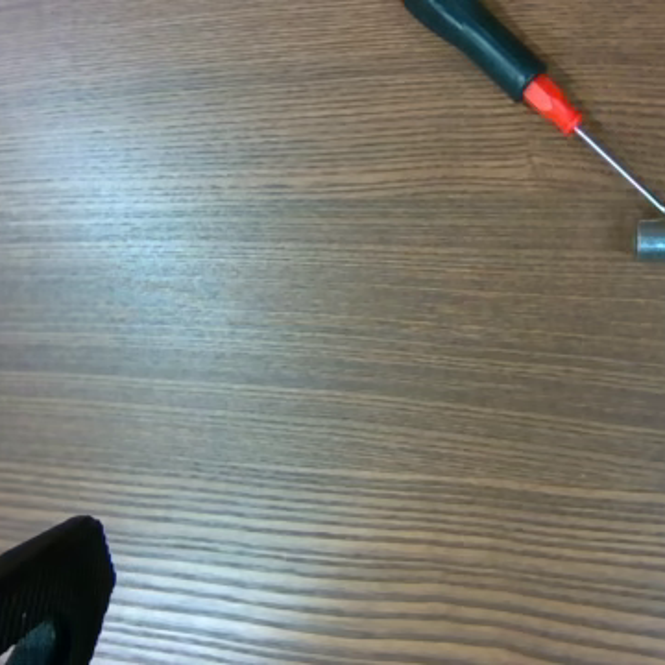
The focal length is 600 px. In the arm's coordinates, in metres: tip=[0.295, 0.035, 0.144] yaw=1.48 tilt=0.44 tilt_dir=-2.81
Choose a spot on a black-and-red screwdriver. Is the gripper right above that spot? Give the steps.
Black-and-red screwdriver: pixel (488, 45)
Spot straight below the gripper: (471, 405)
Offset right in the image ≈ 0.006 m
Offset up in the image ≈ 0.140 m
Image right, in the arm's axes = (cos(yaw), sin(yaw)) = (cos(1.48), sin(1.48)) = (0.091, 0.996)
Image up, in the arm's axes = (-sin(yaw), cos(yaw)) = (-0.996, 0.091)
Move = offset right × image right + offset up × image up = 0.006 × (0.091, 0.996) + 0.140 × (-0.996, 0.091) = (-0.139, 0.019) m
Goal = tip + move = (0.295, 0.035) + (-0.139, 0.019) = (0.156, 0.054) m
Length of the move = √((-0.139)² + 0.019²) = 0.140 m
Lined up (within 0.02 m)? 0.140 ≥ 0.02, so no
